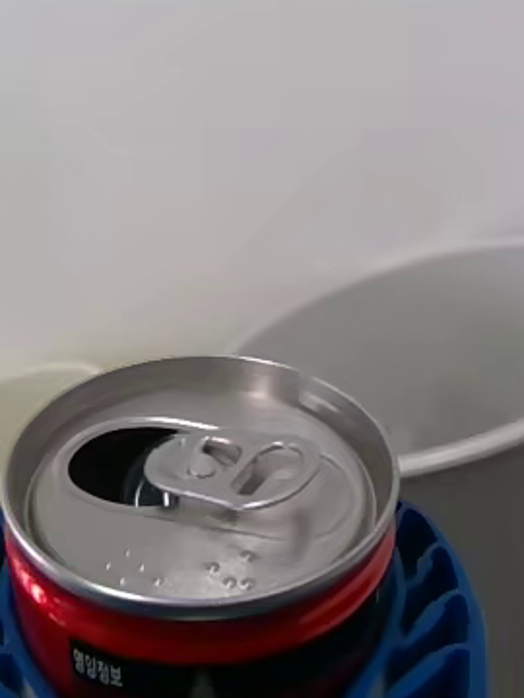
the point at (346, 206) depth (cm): 43
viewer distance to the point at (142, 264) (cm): 47
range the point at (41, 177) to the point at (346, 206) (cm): 19
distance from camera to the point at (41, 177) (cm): 45
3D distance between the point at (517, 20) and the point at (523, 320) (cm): 15
